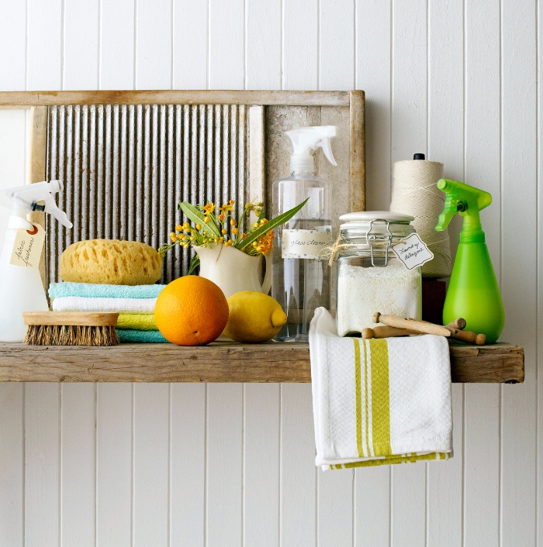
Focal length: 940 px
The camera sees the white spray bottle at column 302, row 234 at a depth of 109 centimetres.
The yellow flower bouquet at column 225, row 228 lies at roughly 113 centimetres from the camera.
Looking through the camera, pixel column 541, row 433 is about 121 centimetres away.
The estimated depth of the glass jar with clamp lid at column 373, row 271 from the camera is 103 centimetres.
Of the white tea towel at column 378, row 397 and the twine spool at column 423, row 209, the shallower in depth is the white tea towel.
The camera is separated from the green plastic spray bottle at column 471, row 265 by 106 centimetres.
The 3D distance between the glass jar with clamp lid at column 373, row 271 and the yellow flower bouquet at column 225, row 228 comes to 20 centimetres.
